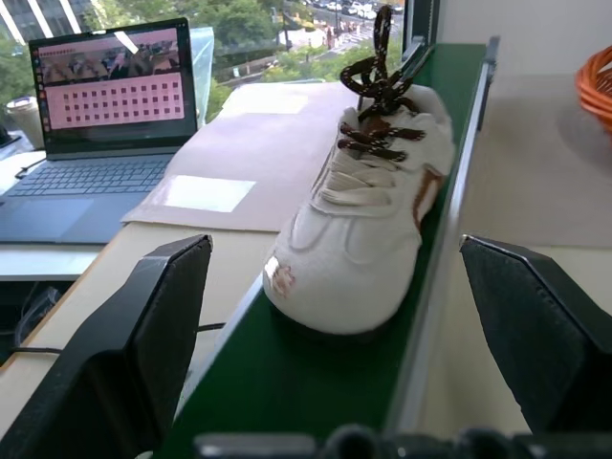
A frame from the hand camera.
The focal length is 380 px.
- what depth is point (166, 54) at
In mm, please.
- 635 mm
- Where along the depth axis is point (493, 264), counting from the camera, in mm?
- 88 mm
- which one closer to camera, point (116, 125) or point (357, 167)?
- Point (357, 167)
